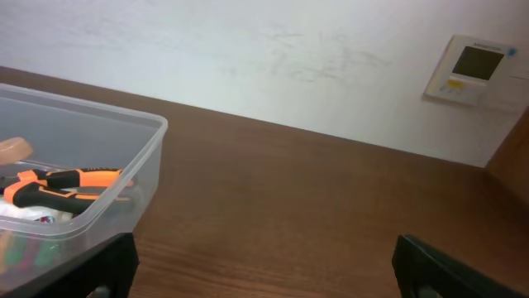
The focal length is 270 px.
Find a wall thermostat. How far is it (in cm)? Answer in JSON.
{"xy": [474, 70], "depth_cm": 53.5}
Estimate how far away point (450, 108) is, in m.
0.587
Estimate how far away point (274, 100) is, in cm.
61.1
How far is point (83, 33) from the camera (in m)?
0.562
